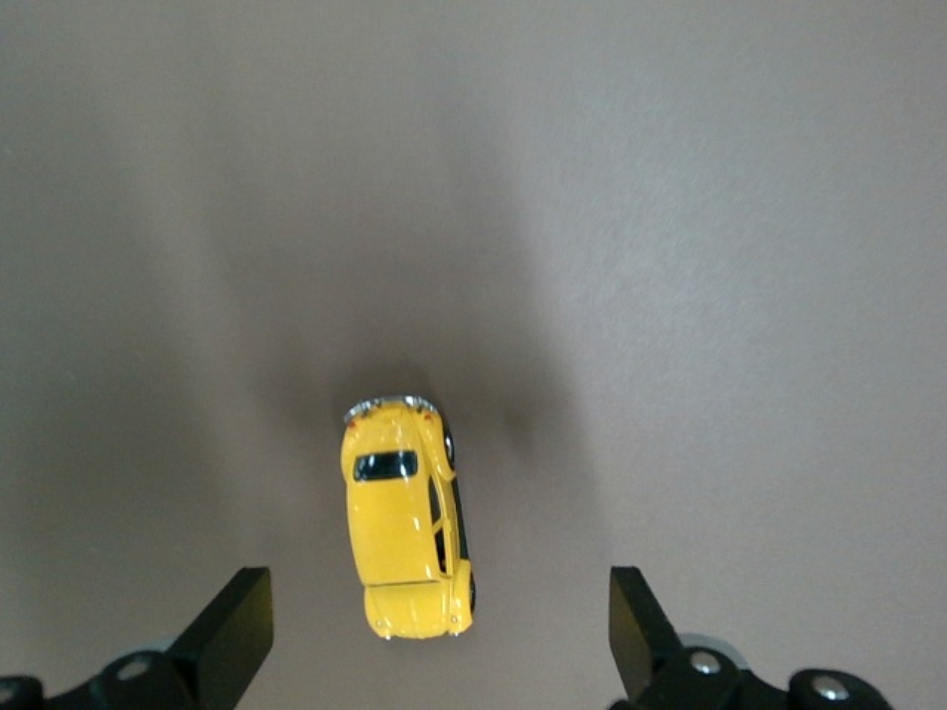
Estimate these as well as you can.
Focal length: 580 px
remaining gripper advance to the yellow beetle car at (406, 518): 59 mm.
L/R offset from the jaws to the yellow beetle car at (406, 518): Left: 18 mm.
